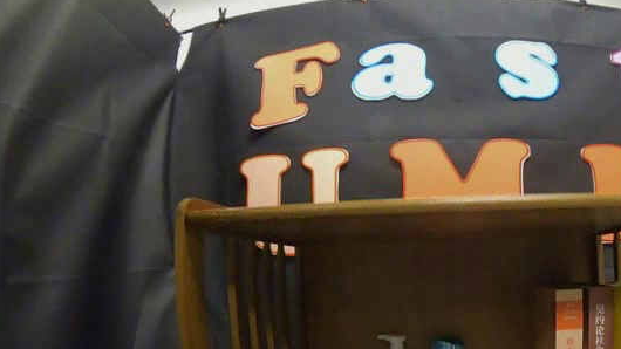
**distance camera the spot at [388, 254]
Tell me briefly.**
The depth of the spot at [388, 254] is 0.684 m.

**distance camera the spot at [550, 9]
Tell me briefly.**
The depth of the spot at [550, 9] is 1.149 m.

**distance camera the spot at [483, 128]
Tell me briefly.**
The depth of the spot at [483, 128] is 0.988 m.

